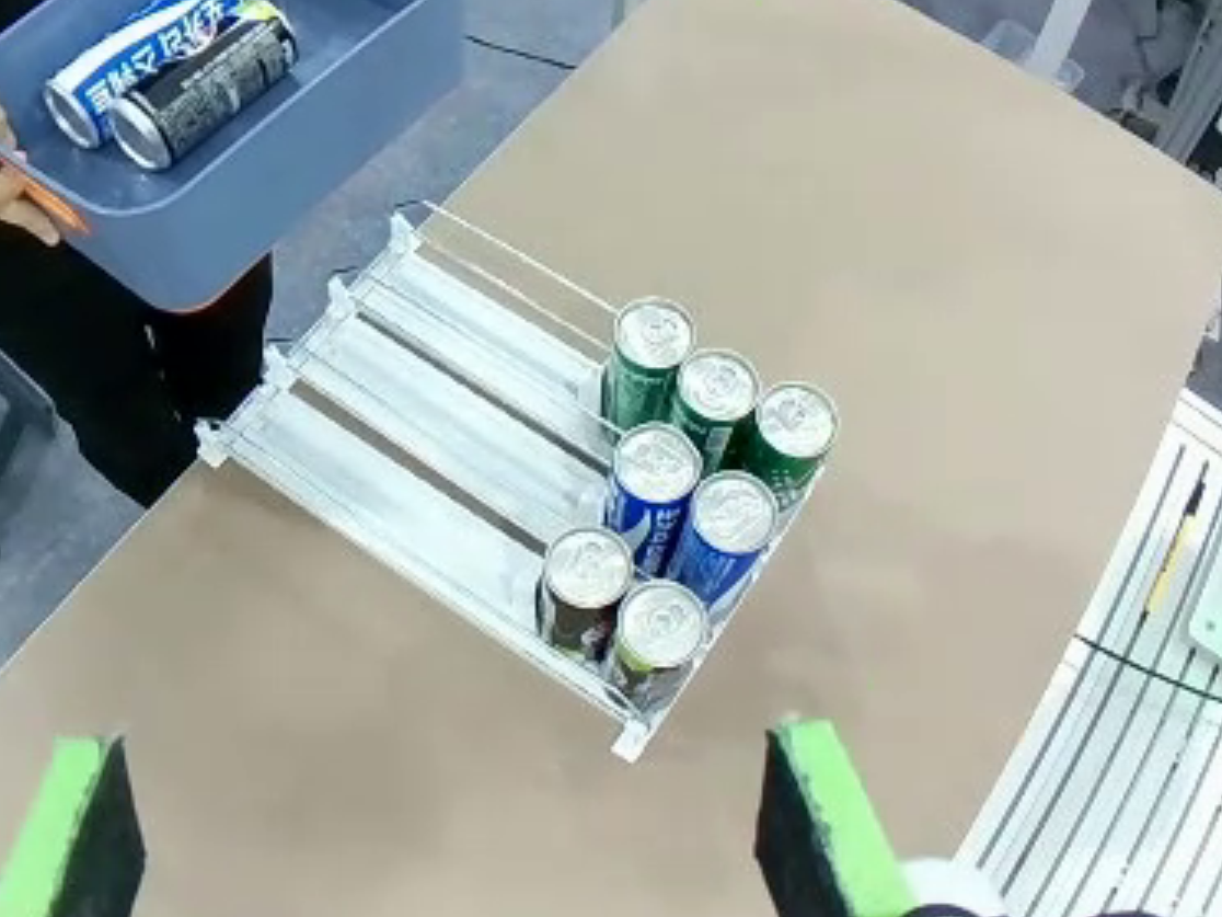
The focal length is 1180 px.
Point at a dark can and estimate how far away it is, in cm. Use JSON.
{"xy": [195, 96], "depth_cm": 66.5}
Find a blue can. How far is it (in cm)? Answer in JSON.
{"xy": [655, 474], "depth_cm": 68.1}
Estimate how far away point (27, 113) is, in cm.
68.3
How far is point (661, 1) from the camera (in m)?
1.071
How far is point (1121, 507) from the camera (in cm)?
80.5
